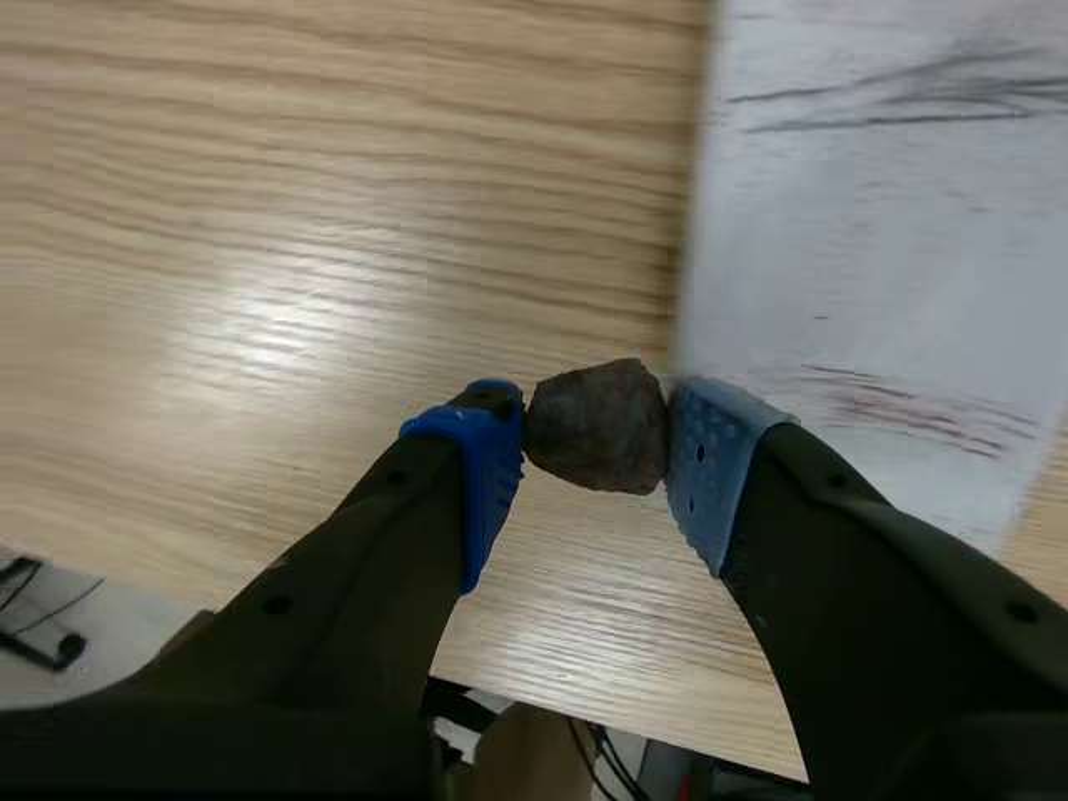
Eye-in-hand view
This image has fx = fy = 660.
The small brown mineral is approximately 0.029m in width.
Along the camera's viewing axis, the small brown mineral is 0.128m out.
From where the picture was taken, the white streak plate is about 0.094m away.
